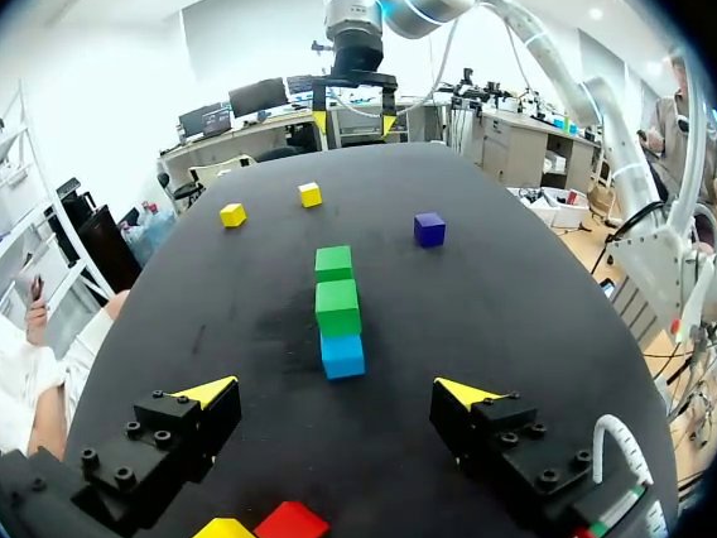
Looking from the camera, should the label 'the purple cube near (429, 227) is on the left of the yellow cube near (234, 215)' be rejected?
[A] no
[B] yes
B
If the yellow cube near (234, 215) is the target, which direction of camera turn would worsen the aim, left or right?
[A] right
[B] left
A
